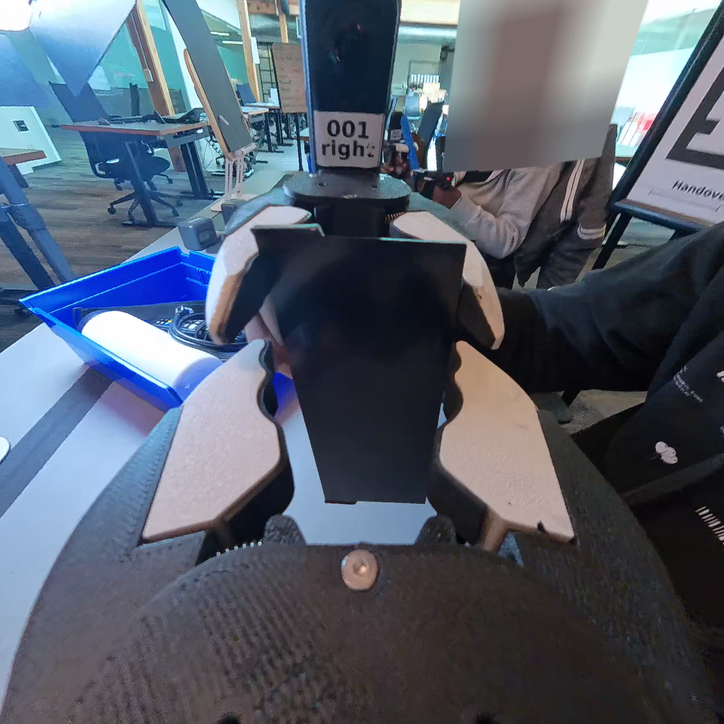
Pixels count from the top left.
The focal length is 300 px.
Compute the norm of the vector from the spot at column 447, row 237 to the spot at column 15, row 104. Answer in cm. Answer: 66
Find which of the spot at column 582, row 629 and the spot at column 15, row 104 lies farther from the camera. Answer: spot at column 15, row 104
Compute the depth of the spot at column 574, row 490 in camera coordinates. Answer in cm. Answer: 7
dist the spot at column 50, row 199 to the spot at column 582, row 629 (cm)? Answer: 518
